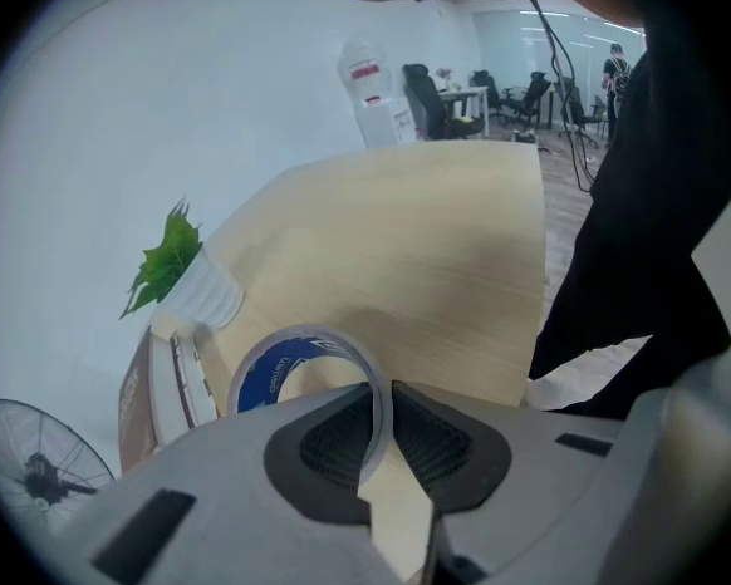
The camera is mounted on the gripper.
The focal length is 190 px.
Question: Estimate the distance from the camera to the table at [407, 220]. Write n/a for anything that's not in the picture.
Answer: Depth: 24 centimeters.

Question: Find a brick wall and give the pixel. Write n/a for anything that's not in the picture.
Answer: n/a

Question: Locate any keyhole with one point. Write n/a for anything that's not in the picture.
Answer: n/a

